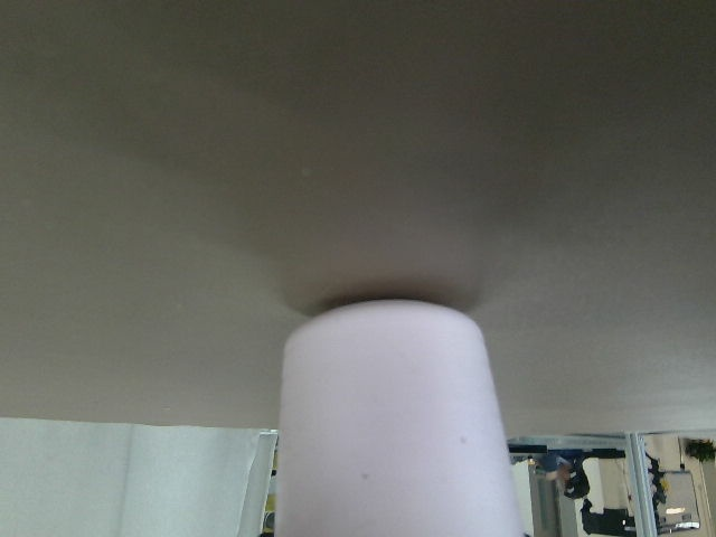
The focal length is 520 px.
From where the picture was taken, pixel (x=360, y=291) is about fourteen centimetres away.
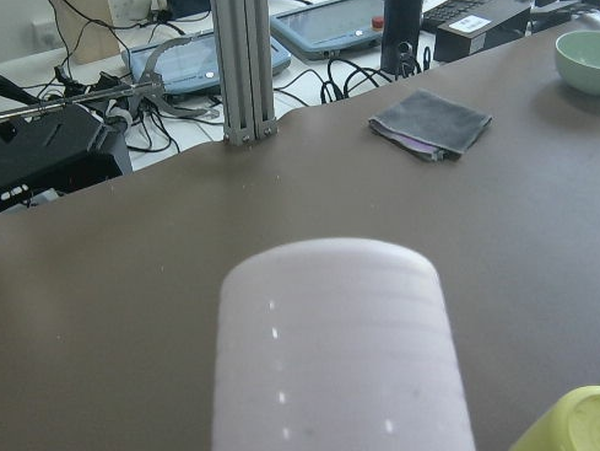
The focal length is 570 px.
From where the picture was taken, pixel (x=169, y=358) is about fifty-one centimetres away.
